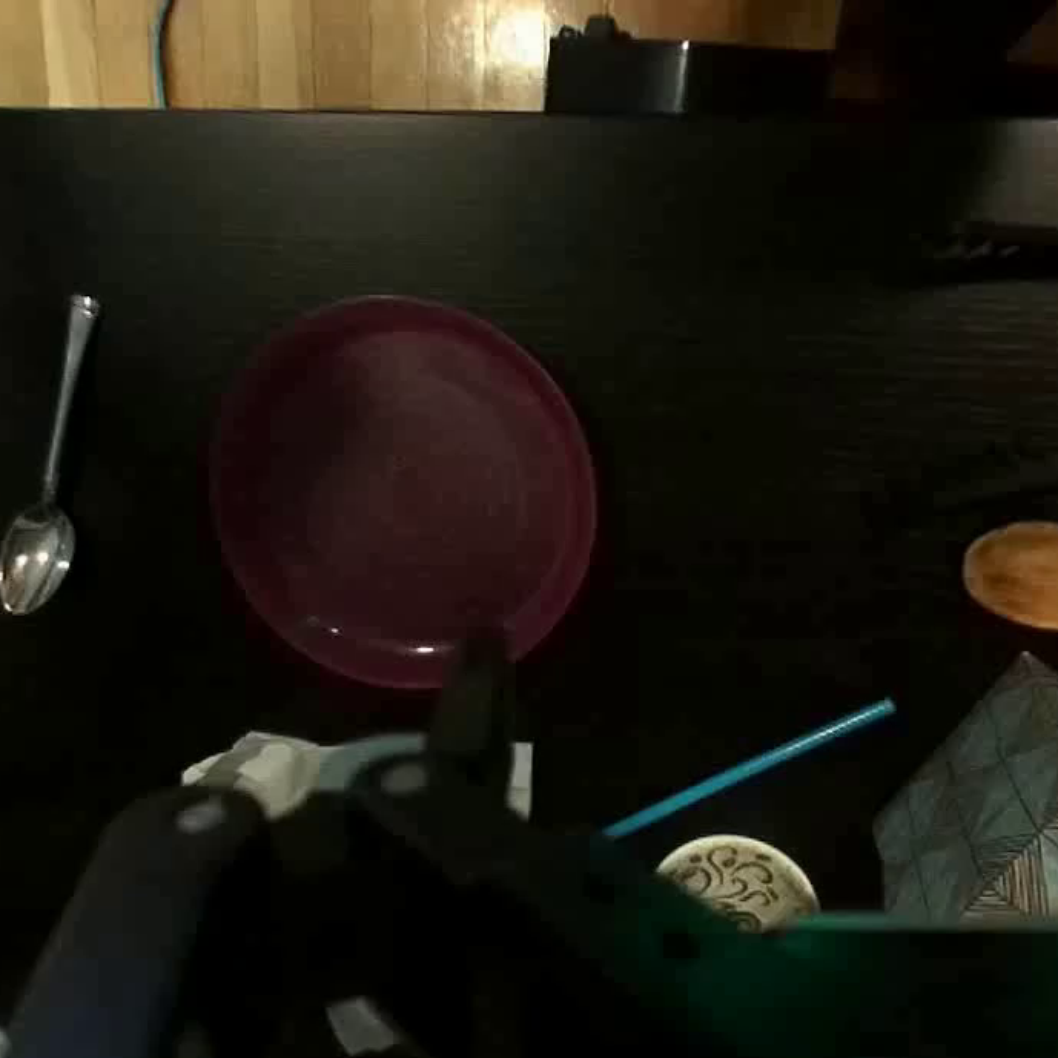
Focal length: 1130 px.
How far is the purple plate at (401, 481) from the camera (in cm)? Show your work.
True size ≈ 18.6 cm
Opposite edges: (223, 551), (580, 426)
Size in pixels = √((580 - 223)² + (551 - 426)²) = 378 px
Depth = focal length · true size / size in pixels = 1130 · 18.6 / 378 = 55.6 cm
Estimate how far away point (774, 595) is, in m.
0.527
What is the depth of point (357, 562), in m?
0.554
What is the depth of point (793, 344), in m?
0.497
